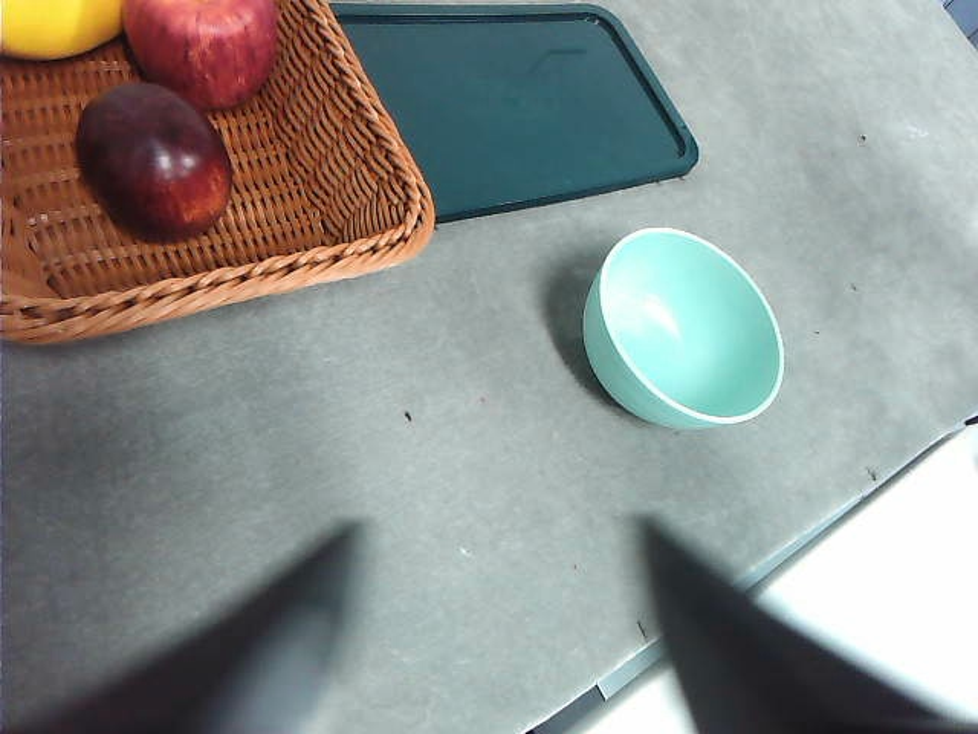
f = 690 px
**What's the remaining forward stroke to the plum at x=153, y=156? No need to be exact. Say it as you would aloud.**
One hundred eighty-eight millimetres

**Relative to my gripper, is the plum at x=153, y=156 on the left or the right?**
Left

**On the wrist camera, does the arm need to shift up or down to be pointed dead at the plum at x=153, y=156?**
Up

